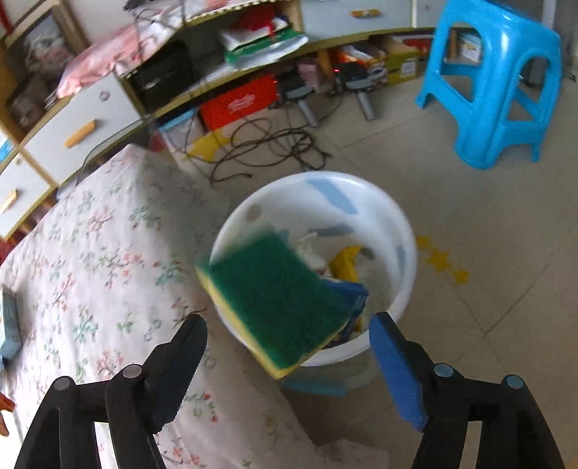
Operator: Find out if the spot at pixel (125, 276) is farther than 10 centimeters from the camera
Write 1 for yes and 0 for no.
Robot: 1
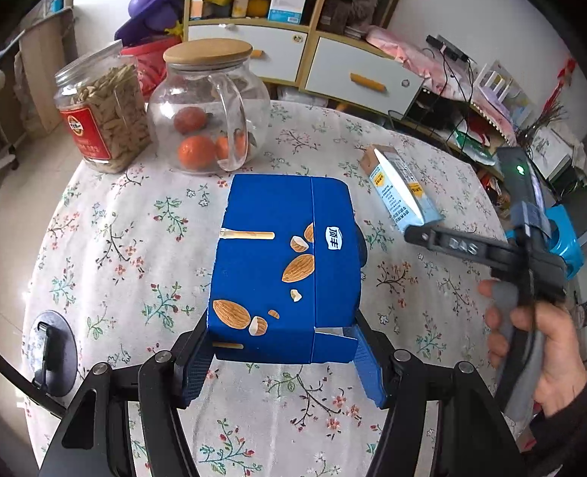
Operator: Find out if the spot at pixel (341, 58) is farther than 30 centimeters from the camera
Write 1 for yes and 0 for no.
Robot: 1
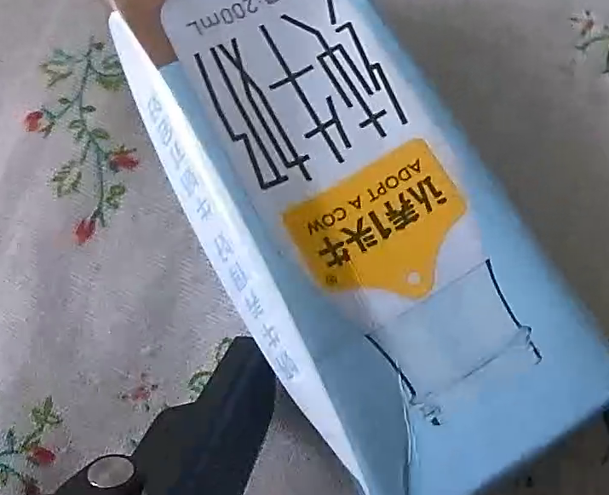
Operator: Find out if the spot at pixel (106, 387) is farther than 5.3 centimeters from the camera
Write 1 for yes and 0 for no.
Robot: 1
